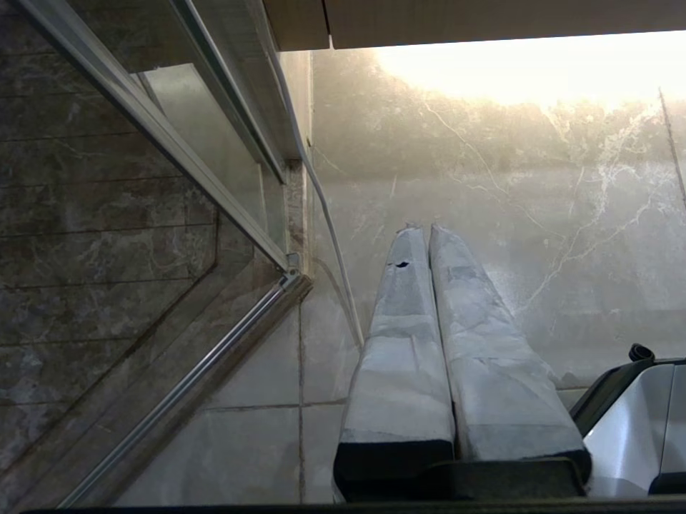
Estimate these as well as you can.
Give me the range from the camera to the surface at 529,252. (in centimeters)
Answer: 49.2 cm
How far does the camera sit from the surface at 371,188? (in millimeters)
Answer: 534 mm
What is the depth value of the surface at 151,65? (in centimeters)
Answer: 23.0 cm
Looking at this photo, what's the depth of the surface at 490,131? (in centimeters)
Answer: 54.0 cm
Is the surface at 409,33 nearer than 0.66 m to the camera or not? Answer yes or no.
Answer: yes
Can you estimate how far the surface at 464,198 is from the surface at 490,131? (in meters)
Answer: 0.094 m
